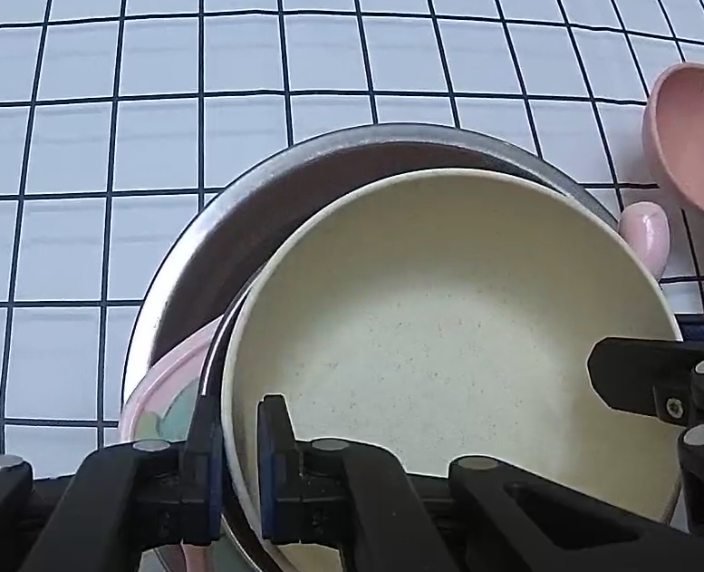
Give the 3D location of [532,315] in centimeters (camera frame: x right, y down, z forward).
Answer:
(5.0, 0.8, 18.4)

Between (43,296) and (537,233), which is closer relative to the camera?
(537,233)

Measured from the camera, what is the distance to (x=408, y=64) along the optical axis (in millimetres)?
315

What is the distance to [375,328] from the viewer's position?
0.589 ft

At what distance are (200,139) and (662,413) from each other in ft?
0.71

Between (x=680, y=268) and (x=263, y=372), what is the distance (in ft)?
0.77

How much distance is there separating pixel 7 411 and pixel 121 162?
116mm

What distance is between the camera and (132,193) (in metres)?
0.27

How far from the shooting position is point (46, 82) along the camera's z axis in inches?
11.11

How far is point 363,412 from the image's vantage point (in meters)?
0.18

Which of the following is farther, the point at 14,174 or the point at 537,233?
the point at 14,174

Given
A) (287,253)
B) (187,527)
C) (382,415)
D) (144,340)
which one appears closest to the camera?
(187,527)

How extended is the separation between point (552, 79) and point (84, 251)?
0.24 m

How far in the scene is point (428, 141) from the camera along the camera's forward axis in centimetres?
24.0

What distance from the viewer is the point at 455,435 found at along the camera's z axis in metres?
0.18

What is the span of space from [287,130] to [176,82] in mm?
57

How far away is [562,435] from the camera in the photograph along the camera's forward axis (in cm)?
18.1

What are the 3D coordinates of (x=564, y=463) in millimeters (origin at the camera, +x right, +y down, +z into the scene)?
(61, 50, 180)

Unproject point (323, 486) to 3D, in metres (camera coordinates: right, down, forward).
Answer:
(-0.004, 0.032, 0.107)

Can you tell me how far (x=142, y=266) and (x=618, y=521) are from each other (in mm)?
221

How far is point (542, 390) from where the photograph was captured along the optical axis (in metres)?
0.18

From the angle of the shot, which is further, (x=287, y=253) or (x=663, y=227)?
(x=663, y=227)

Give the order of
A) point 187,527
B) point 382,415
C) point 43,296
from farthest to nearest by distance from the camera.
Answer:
1. point 43,296
2. point 382,415
3. point 187,527
